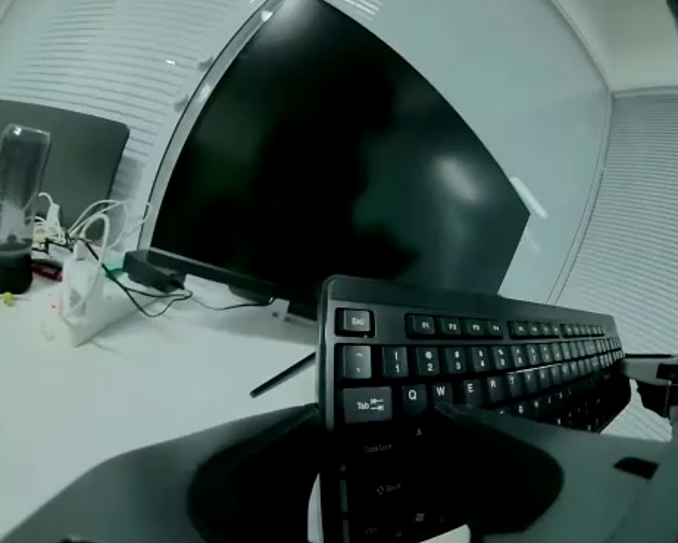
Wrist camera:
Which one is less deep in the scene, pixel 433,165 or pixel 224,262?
pixel 224,262
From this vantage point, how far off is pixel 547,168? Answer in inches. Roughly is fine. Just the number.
21
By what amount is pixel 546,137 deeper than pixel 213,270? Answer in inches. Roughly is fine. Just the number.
10
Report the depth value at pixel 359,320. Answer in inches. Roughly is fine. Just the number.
4
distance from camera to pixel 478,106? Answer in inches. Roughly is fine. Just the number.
18
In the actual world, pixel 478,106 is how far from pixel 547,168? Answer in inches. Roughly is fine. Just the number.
14
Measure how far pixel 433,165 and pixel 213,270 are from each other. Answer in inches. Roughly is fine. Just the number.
13
